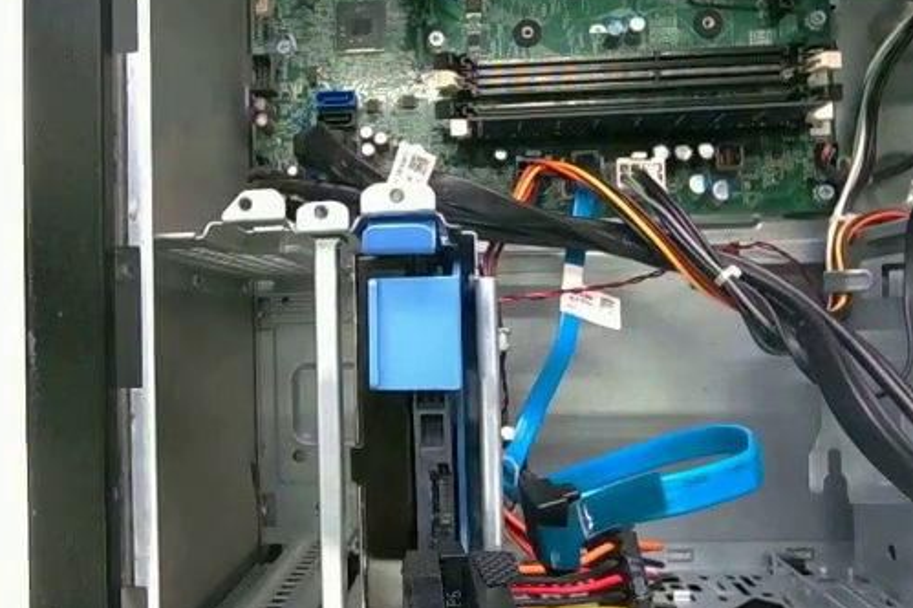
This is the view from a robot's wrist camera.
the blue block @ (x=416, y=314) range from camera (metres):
0.168
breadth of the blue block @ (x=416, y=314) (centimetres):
2.1
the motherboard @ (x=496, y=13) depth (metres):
0.309
